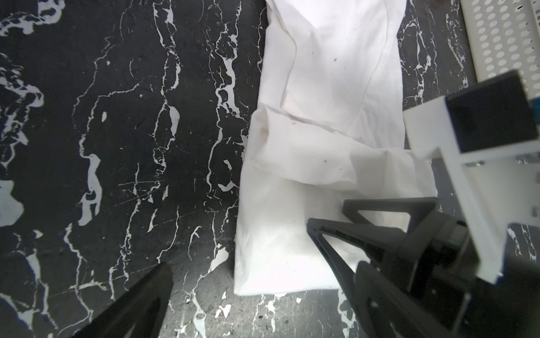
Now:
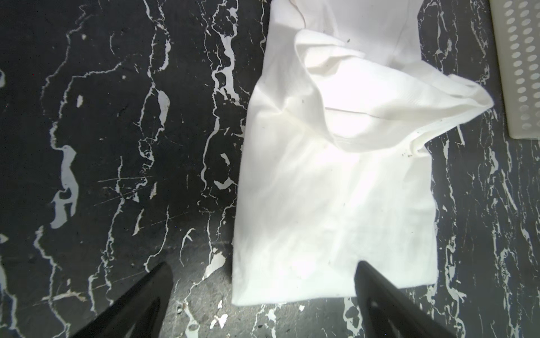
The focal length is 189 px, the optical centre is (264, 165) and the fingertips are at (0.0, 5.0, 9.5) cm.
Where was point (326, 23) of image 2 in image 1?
[315, 46]
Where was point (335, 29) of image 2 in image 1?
[322, 51]
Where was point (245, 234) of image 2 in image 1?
[246, 232]
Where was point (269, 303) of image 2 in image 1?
[268, 294]
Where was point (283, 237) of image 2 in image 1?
[280, 235]
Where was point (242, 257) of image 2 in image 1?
[243, 252]
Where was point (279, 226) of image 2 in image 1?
[276, 225]
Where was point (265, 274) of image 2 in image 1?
[264, 268]
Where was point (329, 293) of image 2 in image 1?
[323, 285]
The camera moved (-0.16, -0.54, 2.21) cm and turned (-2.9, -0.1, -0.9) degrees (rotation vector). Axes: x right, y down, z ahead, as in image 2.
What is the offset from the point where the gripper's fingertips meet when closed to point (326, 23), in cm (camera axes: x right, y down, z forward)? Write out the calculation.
Match in image 1: (315, 46)
Lens distortion: small
With the camera's turn undone = (315, 46) rotated by (2.9, 0.1, 0.9) degrees = (319, 33)
Shift in y = 33 - 23 = 10 px
Pixels from centre = 33 - 165 = -132 px
Depth = (focal length × move down - pixels from centre × move ahead) / shift = (189 × (-0.54) - (-132) × 2.21) / 10 = (-102.06 - (-291.72)) / 10 = 189.66 / 10 = 19.0 cm
Right of the camera ≈ 6.3 cm
Down from the camera ≈ -13.3 cm
From the fingertips = (right, down, depth) - fingertips = (6.3, -13.3, 19.0) - (0.0, 5.0, 9.5) = (6.3, -18.3, 9.5) cm
Between the fingers? no
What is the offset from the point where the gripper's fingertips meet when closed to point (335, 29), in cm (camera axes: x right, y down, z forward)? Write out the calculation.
Match in image 1: (322, 51)
Lens distortion: small
With the camera's turn undone = (322, 51) rotated by (2.9, 0.1, 0.9) degrees = (326, 38)
Shift in x = 326 - 335 = -9 px, too small to triangulate
Depth by eye ≈ 19.7 cm
Right of the camera ≈ 7.4 cm
Down from the camera ≈ -13.2 cm
From the fingertips = (right, down, depth) - fingertips = (7.4, -13.2, 19.7) - (0.0, 5.0, 9.5) = (7.4, -18.2, 10.2) cm
Between the fingers? no
